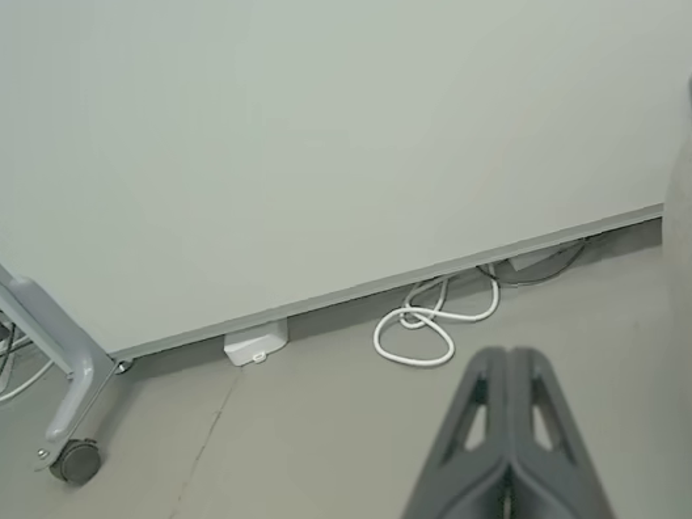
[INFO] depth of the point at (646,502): 54.2 cm
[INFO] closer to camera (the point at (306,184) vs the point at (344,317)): The point at (306,184)
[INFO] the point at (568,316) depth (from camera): 79.6 cm
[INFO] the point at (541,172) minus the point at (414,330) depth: -14.5 cm
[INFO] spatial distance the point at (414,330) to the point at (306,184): 24.8 cm
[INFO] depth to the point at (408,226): 85.8 cm
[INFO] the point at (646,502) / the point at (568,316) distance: 29.9 cm
